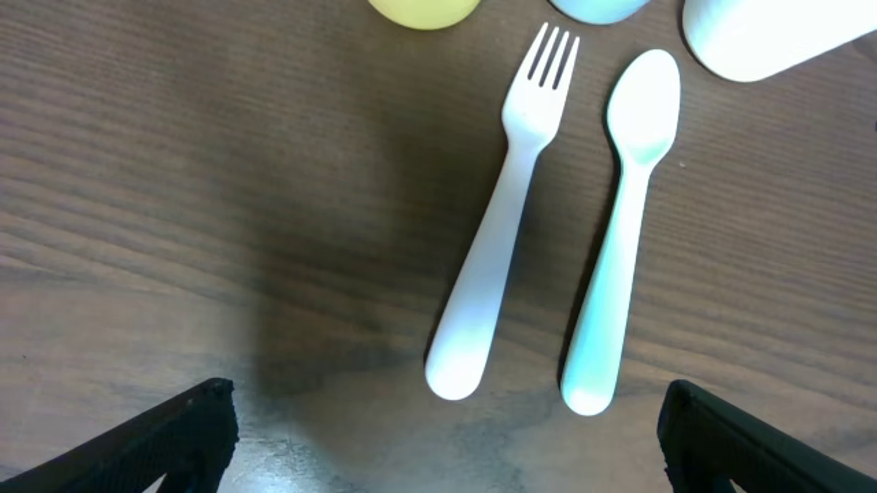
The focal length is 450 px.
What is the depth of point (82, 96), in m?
0.17
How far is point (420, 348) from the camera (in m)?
0.17
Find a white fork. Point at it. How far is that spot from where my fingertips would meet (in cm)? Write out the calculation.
Where the fingertips would meet: pixel (437, 404), depth ≈ 9.5 cm
White fork: pixel (500, 226), depth ≈ 17.9 cm
Ahead = object depth − fingertip depth = 17.9 − 9.5 = 8.4 cm
Right of the fingertips ≈ 2.5 cm
Down from the fingertips ≈ -4.2 cm
Distance = √(ahead² + right² + down²) = √(8.4² + 2.5² + (-4.2)²) = 9.7 cm
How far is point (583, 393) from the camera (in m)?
0.17
